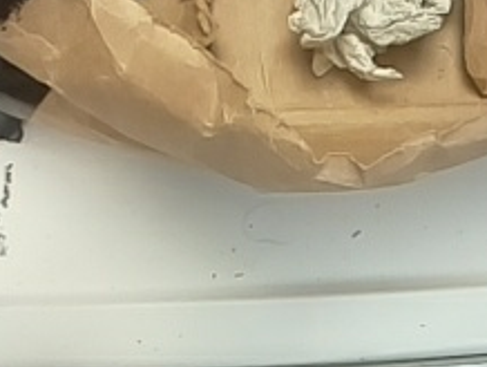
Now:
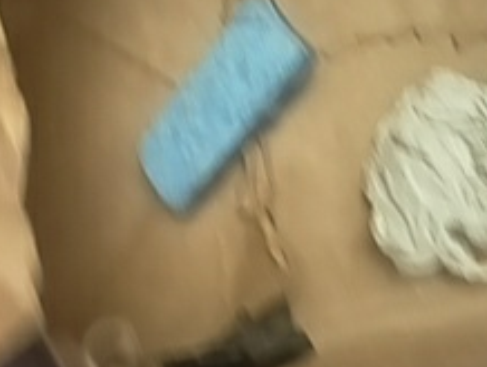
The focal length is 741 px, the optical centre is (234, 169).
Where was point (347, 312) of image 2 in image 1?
[261, 106]
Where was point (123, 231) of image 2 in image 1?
hidden
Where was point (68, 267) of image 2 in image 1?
hidden
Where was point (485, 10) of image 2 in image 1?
out of view
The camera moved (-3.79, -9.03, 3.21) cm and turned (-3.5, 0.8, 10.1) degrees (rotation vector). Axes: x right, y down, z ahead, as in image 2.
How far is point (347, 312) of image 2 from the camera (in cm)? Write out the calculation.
In image 1: (261, 106)
Lens distortion: small
Without the rotation = (261, 106) rotated by (3.5, -0.8, -10.1) degrees = (235, 57)
Shift in y = 57 - 312 = -255 px
Pixels from centre = 57 - 169 = -112 px
Depth = (focal length * move down - pixels from centre * move ahead) / shift = (741 * (-9.03) - (-112) * 3.21) / (-255) = (-6691.23 - (-359.52)) / (-255) = -6331.71 / (-255) = 24.8 cm
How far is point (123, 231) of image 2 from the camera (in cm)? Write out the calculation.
In image 1: hidden, so can't triangulate
Depth by eye ≈ 24.9 cm
